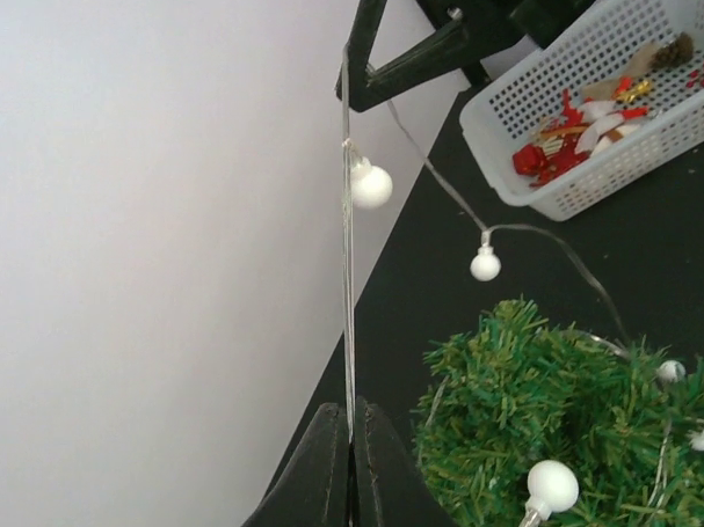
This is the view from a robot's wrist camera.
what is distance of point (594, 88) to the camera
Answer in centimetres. 66.7 centimetres
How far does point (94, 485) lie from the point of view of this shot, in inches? 21.5 inches
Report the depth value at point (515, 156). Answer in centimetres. 66.5 centimetres
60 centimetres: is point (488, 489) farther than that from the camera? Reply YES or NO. NO
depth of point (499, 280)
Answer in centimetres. 62.4 centimetres
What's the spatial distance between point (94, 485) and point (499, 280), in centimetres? 57.9 centimetres
